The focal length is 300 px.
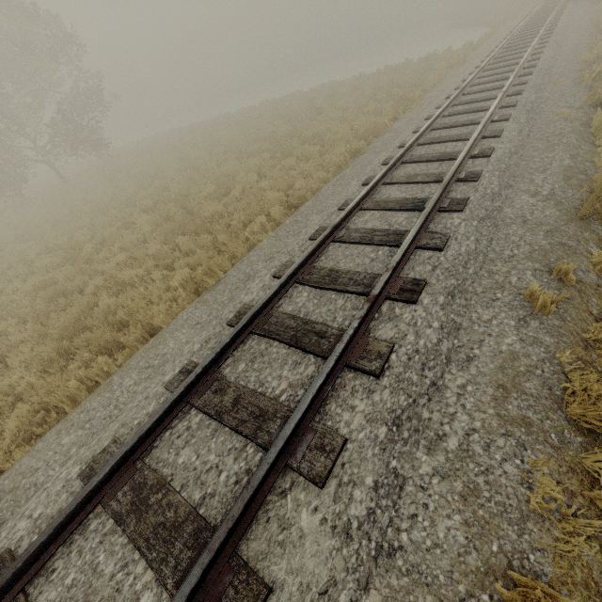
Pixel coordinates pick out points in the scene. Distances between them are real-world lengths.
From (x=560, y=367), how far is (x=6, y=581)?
17.8ft

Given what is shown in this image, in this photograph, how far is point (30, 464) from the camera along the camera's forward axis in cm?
390

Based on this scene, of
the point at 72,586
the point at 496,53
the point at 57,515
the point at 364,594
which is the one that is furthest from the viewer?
the point at 496,53

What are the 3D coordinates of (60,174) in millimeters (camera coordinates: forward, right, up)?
(25047, -19998, 10528)

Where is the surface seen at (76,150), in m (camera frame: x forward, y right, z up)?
(22.75, -16.96, 11.41)

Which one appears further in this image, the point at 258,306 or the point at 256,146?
the point at 256,146

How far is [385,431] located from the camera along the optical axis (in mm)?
2859

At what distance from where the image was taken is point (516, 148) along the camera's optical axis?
22.1 ft

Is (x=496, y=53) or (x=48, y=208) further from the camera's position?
(x=48, y=208)

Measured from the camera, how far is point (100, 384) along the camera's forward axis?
5.38 m

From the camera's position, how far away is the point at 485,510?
2332mm

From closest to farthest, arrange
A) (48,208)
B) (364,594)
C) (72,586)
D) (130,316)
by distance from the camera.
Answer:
(364,594) → (72,586) → (130,316) → (48,208)

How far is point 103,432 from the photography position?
3832 millimetres

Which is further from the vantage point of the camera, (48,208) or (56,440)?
(48,208)

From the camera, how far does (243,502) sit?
2.49 metres

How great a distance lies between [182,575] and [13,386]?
18.3 ft

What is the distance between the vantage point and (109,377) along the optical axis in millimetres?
4953

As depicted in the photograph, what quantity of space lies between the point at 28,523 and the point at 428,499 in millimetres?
4001

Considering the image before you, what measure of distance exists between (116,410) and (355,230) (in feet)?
15.8

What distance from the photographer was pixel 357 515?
2441 mm
